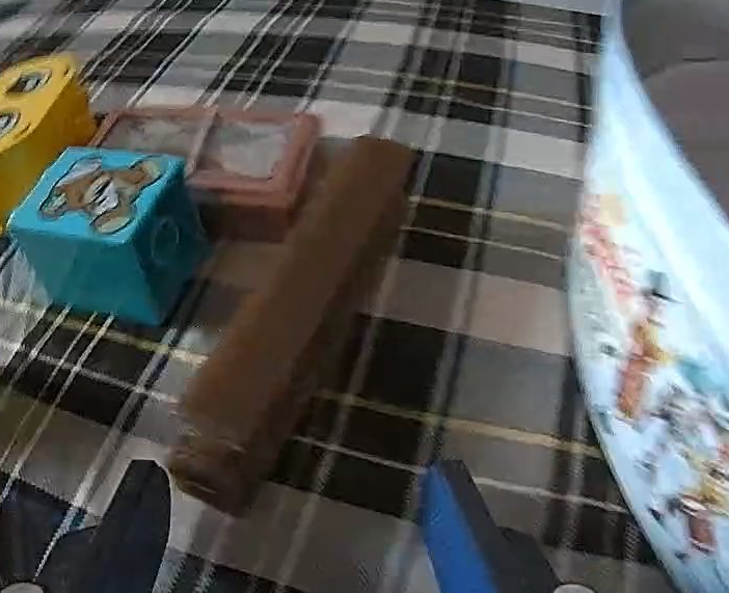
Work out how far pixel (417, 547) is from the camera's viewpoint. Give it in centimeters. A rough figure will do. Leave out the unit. 12
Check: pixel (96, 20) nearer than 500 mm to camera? yep
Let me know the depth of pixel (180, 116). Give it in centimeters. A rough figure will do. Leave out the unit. 18
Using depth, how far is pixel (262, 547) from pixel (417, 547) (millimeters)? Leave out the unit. 30
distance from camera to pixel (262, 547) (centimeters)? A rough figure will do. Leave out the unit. 12
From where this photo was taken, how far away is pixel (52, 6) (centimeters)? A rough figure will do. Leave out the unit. 30
